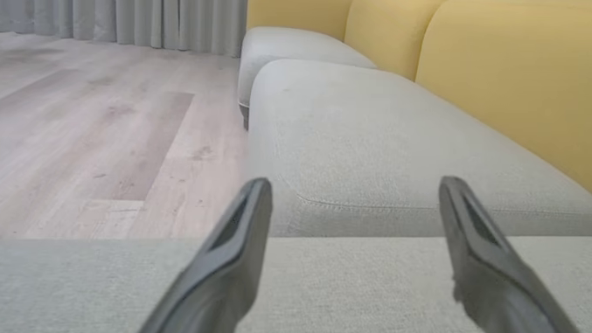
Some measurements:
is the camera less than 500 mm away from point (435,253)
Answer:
yes
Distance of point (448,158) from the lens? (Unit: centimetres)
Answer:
Maybe 66.8 cm.
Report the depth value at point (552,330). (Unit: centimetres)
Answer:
Close to 6.0 cm.
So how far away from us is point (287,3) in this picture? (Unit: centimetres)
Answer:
Roughly 262.0 cm.
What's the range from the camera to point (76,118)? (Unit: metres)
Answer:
1.729 m from the camera.
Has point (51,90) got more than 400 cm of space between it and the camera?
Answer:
no
